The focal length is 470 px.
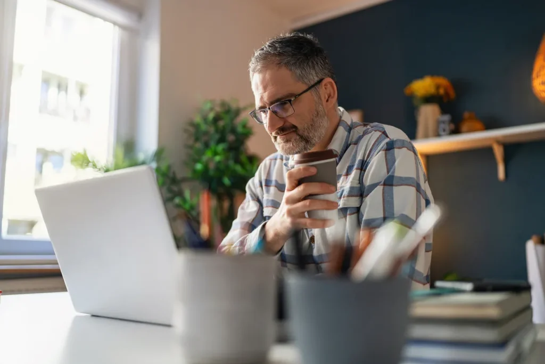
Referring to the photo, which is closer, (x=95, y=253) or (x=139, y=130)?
(x=95, y=253)

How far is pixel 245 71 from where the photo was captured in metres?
3.39

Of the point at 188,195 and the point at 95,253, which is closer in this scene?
the point at 95,253

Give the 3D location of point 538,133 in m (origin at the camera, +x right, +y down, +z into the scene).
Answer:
(1.40, -0.25, 2.45)

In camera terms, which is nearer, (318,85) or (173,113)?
(318,85)

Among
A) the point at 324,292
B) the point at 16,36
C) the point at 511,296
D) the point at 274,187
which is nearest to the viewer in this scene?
the point at 324,292

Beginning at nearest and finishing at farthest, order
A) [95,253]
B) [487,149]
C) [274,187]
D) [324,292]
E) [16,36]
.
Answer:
[324,292]
[95,253]
[274,187]
[16,36]
[487,149]

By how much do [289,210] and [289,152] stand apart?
1.99 feet

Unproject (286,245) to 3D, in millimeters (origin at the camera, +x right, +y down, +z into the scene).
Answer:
(39, 175, 1285)

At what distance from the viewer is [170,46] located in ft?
9.37

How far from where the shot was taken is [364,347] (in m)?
0.35

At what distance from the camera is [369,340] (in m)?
0.35

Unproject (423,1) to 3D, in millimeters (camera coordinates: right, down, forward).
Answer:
(1026, -1219, 3152)

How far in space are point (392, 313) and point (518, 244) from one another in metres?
2.61

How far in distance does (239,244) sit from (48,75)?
5.74 feet

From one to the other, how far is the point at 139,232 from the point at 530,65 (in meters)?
2.70

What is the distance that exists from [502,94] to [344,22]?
4.37 ft

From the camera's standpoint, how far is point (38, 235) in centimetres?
237

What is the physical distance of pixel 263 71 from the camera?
1521mm

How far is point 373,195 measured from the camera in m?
1.23

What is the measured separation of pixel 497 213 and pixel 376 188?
1791 millimetres

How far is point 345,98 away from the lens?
348 centimetres

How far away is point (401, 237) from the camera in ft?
1.27
